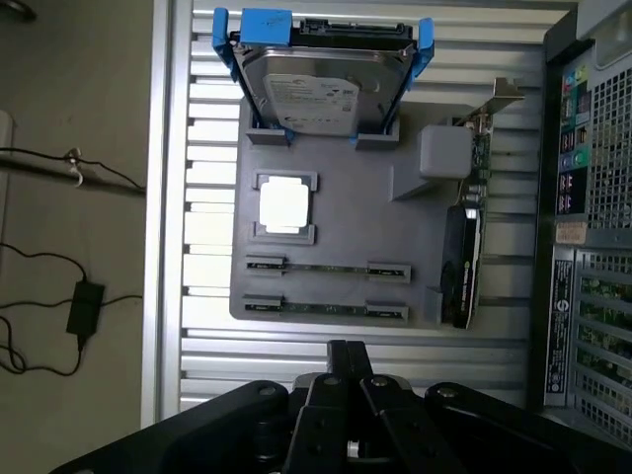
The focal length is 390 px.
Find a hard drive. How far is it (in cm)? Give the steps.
Position in the image: (319, 76)
Endpoints: (229, 68), (413, 79)
Size in the image = √((413 - 229)² + (79 - 68)²) = 184 px
Actual size ≈ 11.0 cm
Distance = focal length × actual size / size in the image = 390 × 11.0 / 184 = 23.3 cm
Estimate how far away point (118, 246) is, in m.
1.226
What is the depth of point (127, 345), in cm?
123.2
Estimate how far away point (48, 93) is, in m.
1.239
